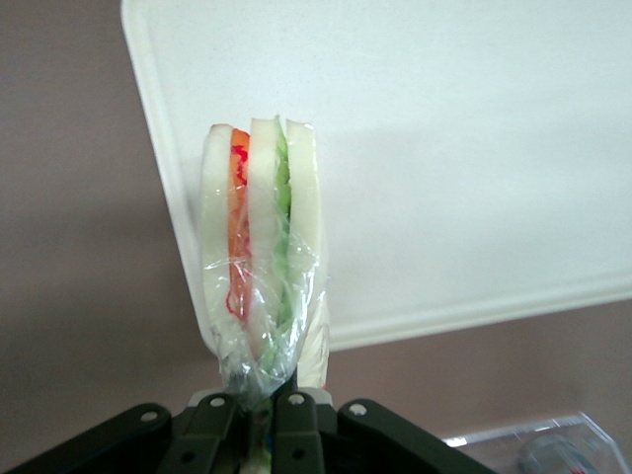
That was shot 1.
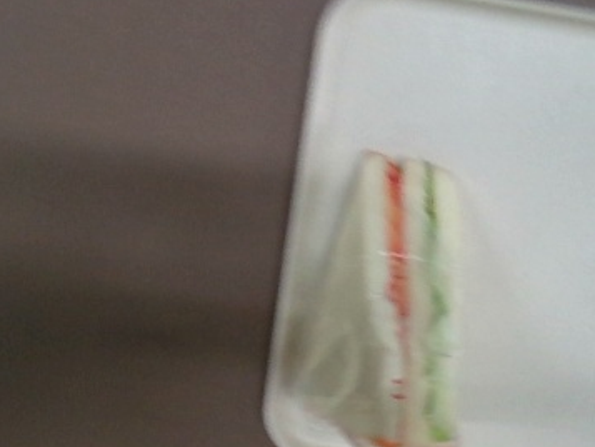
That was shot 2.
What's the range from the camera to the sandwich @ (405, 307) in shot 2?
34.9cm.
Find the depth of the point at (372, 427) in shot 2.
36.1cm.
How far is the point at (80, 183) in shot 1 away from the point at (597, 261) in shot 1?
39.9cm.
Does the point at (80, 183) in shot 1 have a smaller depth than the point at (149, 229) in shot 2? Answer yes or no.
Yes.
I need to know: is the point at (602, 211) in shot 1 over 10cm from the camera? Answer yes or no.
Yes.
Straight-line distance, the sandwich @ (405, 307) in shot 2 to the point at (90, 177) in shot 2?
18.5cm.
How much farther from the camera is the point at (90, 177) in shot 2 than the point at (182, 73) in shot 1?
11.2cm.
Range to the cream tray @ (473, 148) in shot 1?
27.8cm.
